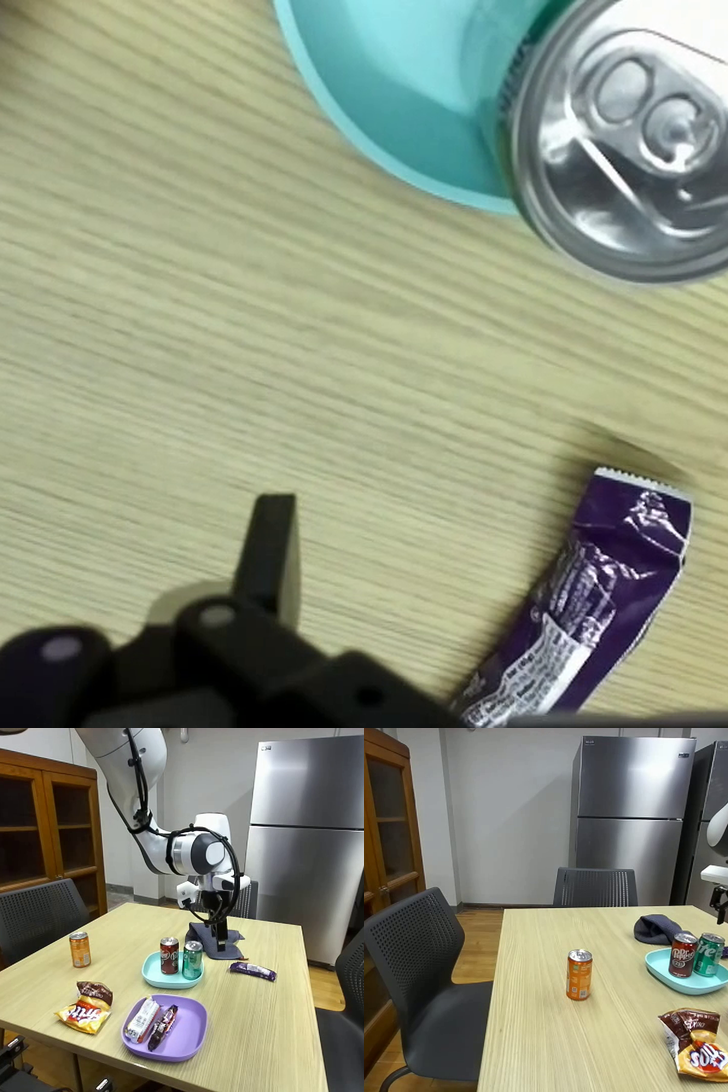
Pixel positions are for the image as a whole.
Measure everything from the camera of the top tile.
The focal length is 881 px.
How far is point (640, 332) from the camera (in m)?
0.276
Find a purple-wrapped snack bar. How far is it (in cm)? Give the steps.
Location: (592, 604)
Edge pixels: (537, 584), (636, 646)
Span in the image = sqrt((636 - 537)^2 + (646 - 584)^2) = 117 px
True span: about 3.9 cm
Distance from the camera = focal length * true span / span in the image = 881 * 3.9 / 117 = 29.4 cm
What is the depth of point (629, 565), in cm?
28.9
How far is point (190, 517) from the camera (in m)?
0.304
